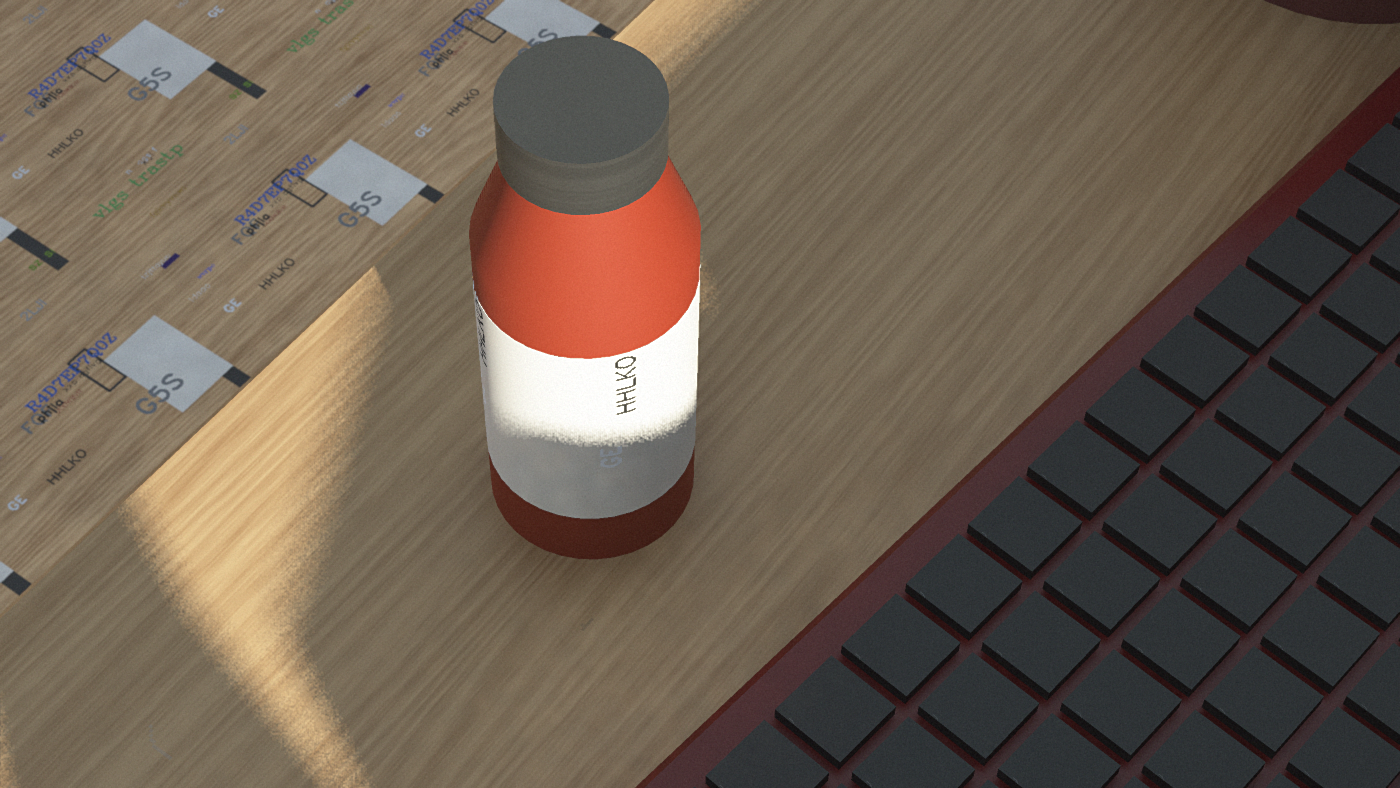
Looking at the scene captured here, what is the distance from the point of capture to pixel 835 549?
19.29 inches

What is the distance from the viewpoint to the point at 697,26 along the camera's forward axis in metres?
0.578

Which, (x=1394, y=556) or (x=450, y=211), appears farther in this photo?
(x=450, y=211)

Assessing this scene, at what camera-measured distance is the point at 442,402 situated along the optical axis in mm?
510

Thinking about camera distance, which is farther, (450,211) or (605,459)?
(450,211)

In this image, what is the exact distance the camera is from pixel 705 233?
0.540m

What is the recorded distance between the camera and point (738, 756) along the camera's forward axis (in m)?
0.442

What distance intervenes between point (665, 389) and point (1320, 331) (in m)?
0.147

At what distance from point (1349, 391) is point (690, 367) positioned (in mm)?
142

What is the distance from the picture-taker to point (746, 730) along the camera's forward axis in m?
0.449

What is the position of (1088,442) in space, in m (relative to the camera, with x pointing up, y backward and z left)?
(-0.010, -0.486, -0.078)

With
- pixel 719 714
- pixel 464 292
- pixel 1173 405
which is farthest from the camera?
pixel 464 292

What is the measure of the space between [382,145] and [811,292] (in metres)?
1.105

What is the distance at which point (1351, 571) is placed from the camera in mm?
469

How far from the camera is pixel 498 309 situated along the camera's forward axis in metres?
0.433

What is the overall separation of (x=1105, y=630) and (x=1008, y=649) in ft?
0.065

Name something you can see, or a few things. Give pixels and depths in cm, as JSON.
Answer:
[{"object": "bottle", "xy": [587, 301], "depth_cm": 42.3}]

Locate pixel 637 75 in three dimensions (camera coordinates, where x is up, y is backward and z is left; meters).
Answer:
(0.055, -0.413, 0.011)
